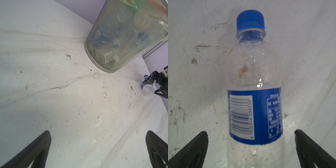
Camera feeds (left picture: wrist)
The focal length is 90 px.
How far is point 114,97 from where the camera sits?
380 millimetres

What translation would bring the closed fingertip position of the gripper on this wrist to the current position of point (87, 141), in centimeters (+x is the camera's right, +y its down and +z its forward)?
(-0.3, 9.5, 16.4)

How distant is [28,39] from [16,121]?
22.4 cm

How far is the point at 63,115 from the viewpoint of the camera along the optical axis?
0.859 feet

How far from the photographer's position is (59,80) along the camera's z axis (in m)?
0.302

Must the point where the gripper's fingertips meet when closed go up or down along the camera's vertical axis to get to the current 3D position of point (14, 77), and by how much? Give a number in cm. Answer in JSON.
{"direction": "up", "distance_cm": 6.4}

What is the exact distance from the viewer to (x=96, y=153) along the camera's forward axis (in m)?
0.254

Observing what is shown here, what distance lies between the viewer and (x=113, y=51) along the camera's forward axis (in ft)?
1.117

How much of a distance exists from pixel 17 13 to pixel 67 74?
0.245 metres

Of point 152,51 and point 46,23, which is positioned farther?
point 152,51

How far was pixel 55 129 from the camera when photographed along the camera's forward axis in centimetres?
23.9

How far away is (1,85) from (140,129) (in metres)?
0.469

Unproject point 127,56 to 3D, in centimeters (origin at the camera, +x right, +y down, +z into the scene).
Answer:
(16.7, -9.9, 33.9)

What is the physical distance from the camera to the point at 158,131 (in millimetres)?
424

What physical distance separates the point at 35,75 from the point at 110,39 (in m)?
0.257

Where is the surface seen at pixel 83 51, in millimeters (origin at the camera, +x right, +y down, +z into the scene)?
(0, -130, 415)

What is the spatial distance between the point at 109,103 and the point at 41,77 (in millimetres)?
239

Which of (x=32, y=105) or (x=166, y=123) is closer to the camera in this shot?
(x=32, y=105)

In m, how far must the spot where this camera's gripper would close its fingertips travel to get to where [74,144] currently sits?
0.176

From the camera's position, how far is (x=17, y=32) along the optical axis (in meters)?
0.311

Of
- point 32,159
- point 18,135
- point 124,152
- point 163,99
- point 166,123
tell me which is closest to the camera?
point 32,159

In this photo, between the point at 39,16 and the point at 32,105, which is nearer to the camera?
the point at 32,105

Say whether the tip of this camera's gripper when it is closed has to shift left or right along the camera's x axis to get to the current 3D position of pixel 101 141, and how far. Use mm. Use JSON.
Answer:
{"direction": "right", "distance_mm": 39}

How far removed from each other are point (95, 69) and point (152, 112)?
1.273ft

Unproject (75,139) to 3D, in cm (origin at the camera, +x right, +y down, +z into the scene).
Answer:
(-2.0, 13.1, 24.6)

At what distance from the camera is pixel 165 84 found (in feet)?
1.271

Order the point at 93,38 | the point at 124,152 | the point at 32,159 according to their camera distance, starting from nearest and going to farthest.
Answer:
the point at 32,159, the point at 124,152, the point at 93,38
